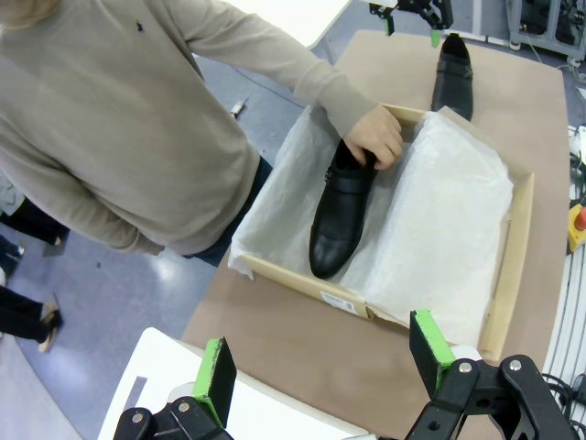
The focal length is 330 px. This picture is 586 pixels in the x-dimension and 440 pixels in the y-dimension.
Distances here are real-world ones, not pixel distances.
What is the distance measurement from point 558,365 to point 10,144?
102.8 cm

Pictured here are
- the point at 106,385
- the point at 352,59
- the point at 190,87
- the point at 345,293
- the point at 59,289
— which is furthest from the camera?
the point at 59,289

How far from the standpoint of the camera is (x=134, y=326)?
5.852 feet

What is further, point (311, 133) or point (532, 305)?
point (311, 133)

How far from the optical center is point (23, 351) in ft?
6.637

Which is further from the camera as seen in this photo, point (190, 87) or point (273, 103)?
point (273, 103)

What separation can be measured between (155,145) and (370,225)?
0.397 m

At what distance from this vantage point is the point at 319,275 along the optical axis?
1.756ft

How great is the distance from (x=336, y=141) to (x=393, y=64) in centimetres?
30.6

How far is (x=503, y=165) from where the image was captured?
481mm

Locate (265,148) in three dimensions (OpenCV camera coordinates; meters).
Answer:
(-0.167, -0.450, 1.928)

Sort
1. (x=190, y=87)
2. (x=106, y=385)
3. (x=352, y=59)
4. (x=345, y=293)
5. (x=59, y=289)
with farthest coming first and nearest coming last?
1. (x=59, y=289)
2. (x=106, y=385)
3. (x=352, y=59)
4. (x=190, y=87)
5. (x=345, y=293)

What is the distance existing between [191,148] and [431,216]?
1.407 feet

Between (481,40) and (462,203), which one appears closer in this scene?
(462,203)

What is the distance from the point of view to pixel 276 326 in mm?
541

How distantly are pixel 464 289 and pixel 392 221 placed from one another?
0.504 feet

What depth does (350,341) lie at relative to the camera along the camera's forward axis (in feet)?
1.625

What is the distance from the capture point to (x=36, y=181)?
0.413 metres

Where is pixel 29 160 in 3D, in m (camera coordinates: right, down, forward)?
(-0.405, -0.099, 0.391)

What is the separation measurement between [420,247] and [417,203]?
6.1 cm

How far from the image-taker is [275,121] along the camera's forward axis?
200.2 centimetres

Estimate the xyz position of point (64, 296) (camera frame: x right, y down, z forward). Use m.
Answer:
(-1.763, 0.548, 2.102)

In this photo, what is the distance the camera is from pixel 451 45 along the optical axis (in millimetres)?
609
